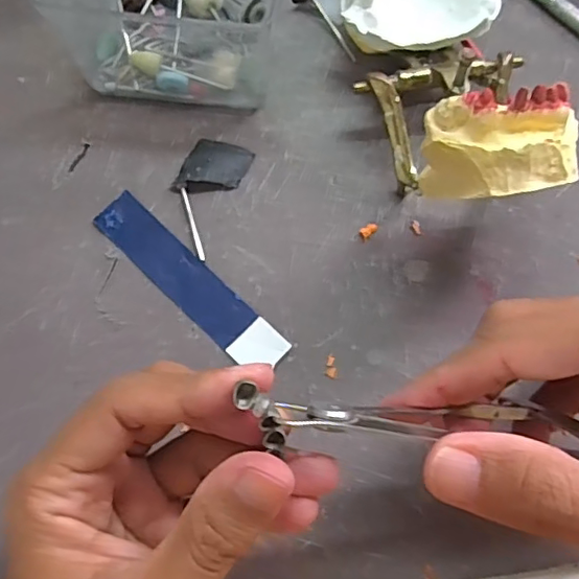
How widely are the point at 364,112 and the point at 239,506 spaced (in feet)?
0.66

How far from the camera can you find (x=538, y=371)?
0.541 ft

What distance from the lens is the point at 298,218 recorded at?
267 mm

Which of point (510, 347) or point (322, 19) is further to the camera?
point (322, 19)

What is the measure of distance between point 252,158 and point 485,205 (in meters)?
0.11

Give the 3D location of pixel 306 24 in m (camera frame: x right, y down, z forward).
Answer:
(0.009, -0.136, 0.302)

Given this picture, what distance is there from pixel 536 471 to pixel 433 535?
0.338 ft

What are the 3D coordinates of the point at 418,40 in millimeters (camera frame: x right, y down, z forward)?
(58, -111, 263)

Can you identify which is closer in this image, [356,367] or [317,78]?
[356,367]

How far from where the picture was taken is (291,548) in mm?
223

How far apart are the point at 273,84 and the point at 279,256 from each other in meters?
0.09

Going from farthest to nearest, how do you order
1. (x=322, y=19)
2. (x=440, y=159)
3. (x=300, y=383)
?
(x=322, y=19)
(x=300, y=383)
(x=440, y=159)

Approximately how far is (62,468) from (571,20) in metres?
0.31

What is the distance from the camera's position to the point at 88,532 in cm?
16.9

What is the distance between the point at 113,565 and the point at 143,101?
0.21 m

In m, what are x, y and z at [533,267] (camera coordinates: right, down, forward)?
(0.108, -0.010, 0.262)

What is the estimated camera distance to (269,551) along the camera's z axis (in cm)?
22.2

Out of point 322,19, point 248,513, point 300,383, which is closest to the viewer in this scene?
point 248,513

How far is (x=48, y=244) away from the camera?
0.26 metres

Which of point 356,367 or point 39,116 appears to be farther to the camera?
point 39,116

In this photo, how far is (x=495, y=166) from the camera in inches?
7.84

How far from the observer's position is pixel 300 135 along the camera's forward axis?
0.924ft

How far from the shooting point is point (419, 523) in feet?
0.74
